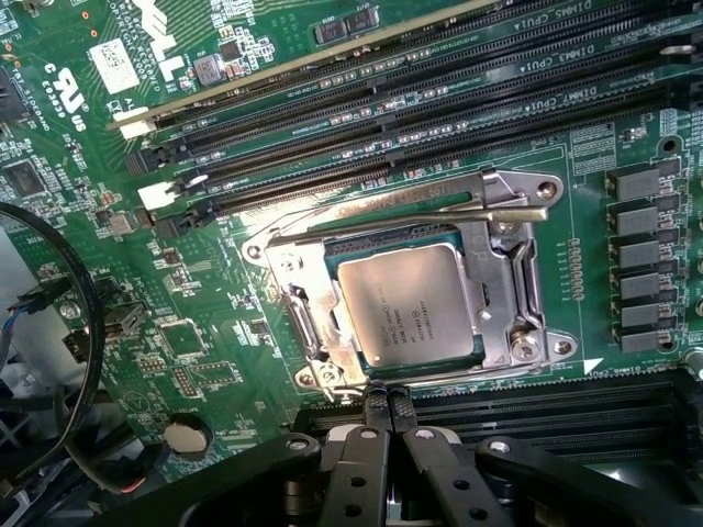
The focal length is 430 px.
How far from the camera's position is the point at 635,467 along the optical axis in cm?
16.7

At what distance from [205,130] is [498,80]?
0.281ft

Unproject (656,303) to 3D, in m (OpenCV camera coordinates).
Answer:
(0.094, 0.011, 0.131)

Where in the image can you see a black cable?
(67, 284)

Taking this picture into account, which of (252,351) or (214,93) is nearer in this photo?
(214,93)

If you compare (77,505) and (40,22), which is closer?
(40,22)

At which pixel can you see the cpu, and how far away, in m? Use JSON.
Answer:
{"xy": [401, 303], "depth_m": 0.142}

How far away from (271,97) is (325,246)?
0.156ft

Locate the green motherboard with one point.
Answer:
(131, 132)

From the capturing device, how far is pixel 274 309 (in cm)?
16.1

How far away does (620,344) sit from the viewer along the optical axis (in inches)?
5.48

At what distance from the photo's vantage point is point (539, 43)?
0.357 ft

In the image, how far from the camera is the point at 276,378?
0.176 meters

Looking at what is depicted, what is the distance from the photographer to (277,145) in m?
0.131

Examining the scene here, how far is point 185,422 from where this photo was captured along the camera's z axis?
0.628 feet

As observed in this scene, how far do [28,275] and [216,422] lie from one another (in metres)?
0.109

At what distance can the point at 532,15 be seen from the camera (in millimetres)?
106

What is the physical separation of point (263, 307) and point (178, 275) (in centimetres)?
3.4

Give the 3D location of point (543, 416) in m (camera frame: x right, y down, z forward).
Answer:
(0.071, 0.055, 0.159)

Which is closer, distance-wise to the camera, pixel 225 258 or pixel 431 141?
pixel 431 141
